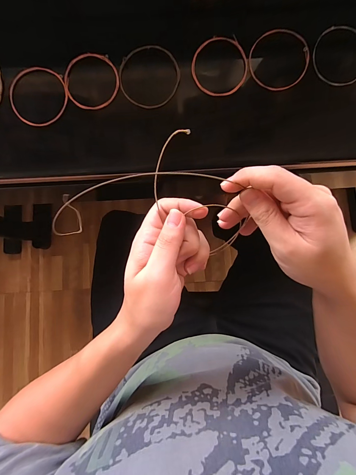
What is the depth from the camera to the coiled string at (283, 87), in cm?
32.1
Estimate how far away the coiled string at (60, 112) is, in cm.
32.5
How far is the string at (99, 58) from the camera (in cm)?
32.3
